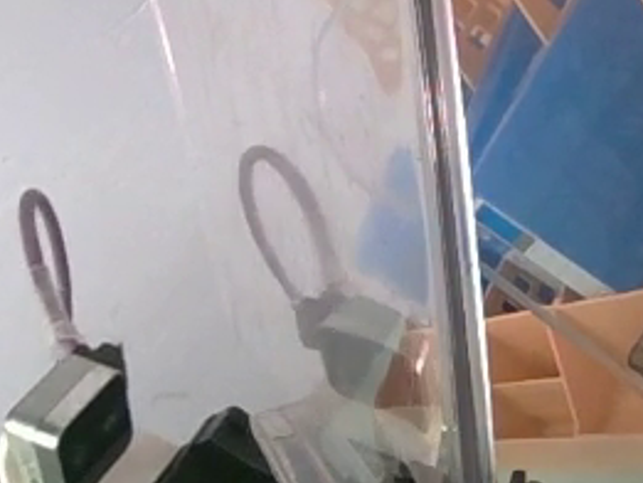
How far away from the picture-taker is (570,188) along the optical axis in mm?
589

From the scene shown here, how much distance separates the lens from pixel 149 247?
3.295 ft

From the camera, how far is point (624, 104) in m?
0.603

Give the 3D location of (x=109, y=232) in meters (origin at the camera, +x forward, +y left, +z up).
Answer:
(0.993, 0.184, 0.005)

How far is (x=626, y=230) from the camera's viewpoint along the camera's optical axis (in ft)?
1.937

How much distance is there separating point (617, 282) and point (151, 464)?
29.1cm

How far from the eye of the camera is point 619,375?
23.73 inches

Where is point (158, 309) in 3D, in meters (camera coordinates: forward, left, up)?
(1.015, 0.146, -0.065)

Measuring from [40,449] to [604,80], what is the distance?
1.238ft

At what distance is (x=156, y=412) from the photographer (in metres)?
1.033

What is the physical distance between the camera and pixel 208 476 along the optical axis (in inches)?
16.28

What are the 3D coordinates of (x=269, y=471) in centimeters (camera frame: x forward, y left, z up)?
(41.8, 2.0, -9.1)

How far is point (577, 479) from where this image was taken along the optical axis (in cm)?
63.4

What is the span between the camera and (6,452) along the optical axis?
39.8 centimetres

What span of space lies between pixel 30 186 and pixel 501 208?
0.520 meters
